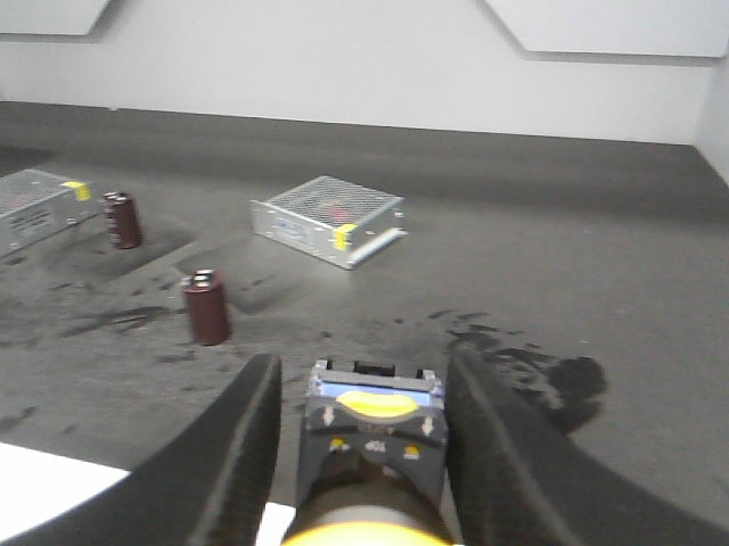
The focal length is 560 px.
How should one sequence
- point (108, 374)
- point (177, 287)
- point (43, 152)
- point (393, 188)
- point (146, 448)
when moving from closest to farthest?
point (146, 448)
point (108, 374)
point (177, 287)
point (393, 188)
point (43, 152)

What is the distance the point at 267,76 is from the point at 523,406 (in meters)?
0.939

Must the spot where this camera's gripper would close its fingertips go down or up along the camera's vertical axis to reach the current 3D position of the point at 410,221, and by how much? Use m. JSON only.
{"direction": "up", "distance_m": 0.068}

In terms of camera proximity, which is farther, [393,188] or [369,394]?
[393,188]

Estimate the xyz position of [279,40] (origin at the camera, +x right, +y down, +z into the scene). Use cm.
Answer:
(-13.5, -34.9, 91.6)

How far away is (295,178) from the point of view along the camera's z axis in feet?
2.431

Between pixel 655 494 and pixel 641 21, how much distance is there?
2.224 feet

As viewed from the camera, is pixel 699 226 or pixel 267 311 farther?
pixel 699 226

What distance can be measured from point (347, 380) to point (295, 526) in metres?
0.039

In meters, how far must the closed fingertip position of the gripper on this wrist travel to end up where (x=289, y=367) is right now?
0.300

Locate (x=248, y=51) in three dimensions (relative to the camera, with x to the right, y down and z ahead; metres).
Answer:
(-0.189, -0.338, 0.938)

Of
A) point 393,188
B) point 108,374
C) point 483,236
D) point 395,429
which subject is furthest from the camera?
point 393,188

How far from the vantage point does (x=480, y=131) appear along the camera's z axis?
914 millimetres

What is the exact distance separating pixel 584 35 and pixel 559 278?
0.453 meters

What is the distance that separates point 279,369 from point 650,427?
325mm

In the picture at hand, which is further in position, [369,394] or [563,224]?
[563,224]

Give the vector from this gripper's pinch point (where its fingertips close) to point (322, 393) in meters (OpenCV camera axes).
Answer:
(-0.008, -0.002, -0.003)

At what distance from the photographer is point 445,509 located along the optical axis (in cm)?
31.0

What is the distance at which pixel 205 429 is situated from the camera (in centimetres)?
8.6

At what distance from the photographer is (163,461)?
0.256 feet

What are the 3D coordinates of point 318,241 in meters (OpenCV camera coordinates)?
(-0.043, -0.014, 0.541)

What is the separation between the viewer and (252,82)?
37.97 inches

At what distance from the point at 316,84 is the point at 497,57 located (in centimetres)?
29.3

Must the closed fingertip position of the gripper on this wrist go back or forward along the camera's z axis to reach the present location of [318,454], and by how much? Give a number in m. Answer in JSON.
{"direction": "back", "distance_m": 0.022}

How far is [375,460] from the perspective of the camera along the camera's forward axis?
10.0 centimetres

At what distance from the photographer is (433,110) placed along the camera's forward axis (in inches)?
36.06

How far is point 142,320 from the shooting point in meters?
0.463
